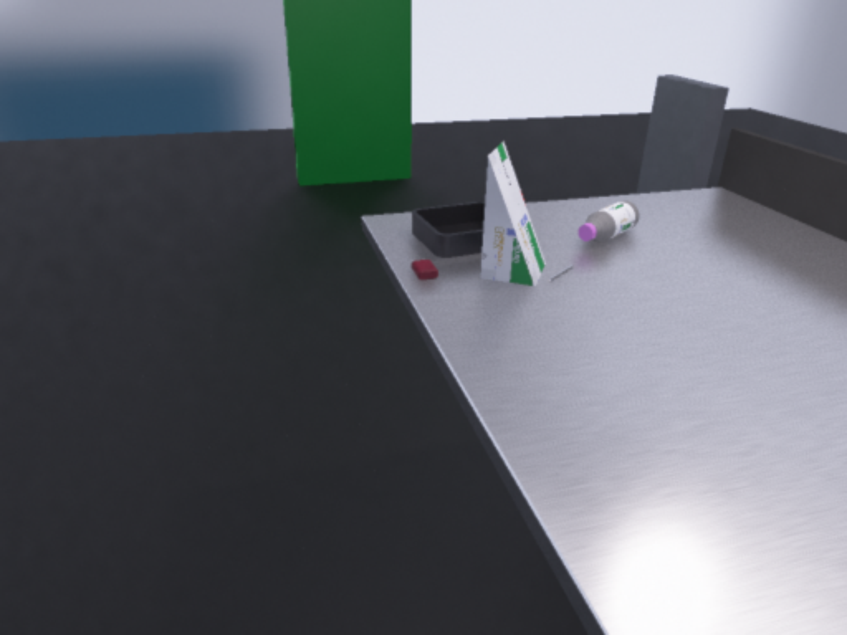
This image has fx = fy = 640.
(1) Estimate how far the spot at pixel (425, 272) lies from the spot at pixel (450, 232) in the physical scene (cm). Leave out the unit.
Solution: 21.4
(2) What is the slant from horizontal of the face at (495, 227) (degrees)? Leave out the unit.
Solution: 90
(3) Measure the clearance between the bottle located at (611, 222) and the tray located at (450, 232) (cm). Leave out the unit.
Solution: 10.7
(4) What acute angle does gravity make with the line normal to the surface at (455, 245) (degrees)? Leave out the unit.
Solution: 90
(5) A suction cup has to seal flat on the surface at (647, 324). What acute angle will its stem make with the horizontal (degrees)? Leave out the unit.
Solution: 90
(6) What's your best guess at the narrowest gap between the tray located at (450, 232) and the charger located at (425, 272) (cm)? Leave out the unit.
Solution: 4.0
